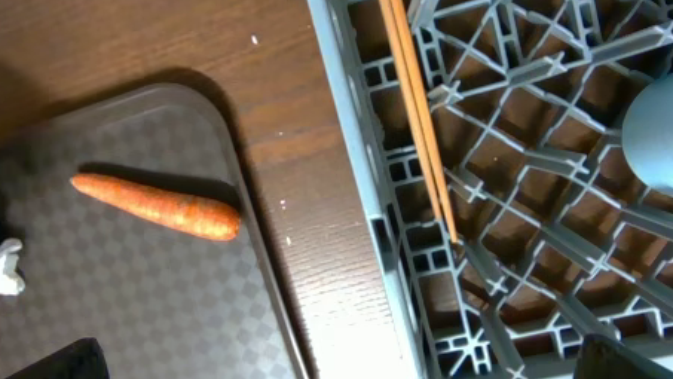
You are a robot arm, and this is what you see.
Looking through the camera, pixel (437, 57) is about 32.1 cm away.
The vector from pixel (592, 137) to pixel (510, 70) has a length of 7.6 cm.
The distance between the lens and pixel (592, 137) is 32.8 cm.
